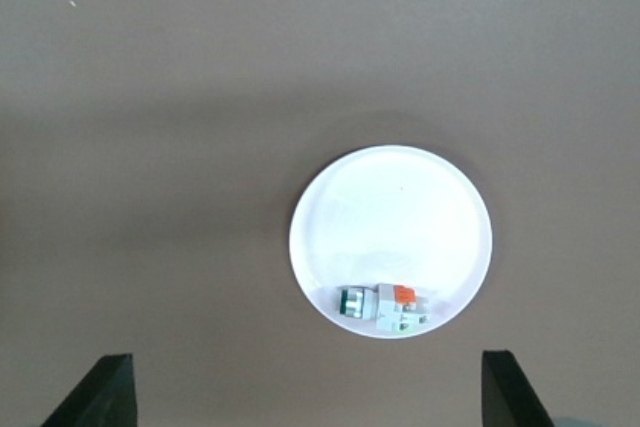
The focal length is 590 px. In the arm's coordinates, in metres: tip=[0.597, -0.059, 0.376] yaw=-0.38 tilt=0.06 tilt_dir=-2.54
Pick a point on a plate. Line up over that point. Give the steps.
Plate: at (390, 215)
Spot straight below the gripper: (346, 144)
Error right in the picture: about 0.041 m
Error up in the picture: about -0.067 m
Picture right, in the arm's axes = (cos(yaw), sin(yaw)) = (cos(-0.38), sin(-0.38)) = (0.929, -0.371)
Picture up, in the arm's axes = (-sin(yaw), cos(yaw)) = (0.371, 0.929)
Move = error right * picture right + error up * picture up = 0.041 * (0.929, -0.371) + (-0.067) * (0.371, 0.929) = (0.013, -0.077) m
Goal = tip + move = (0.597, -0.059) + (0.013, -0.077) = (0.610, -0.136) m
Distance to move = sqrt(0.013^2 + (-0.077)^2) = 0.078 m
Lined up before moving (within 0.02 m)? 0.078 >= 0.02, so no
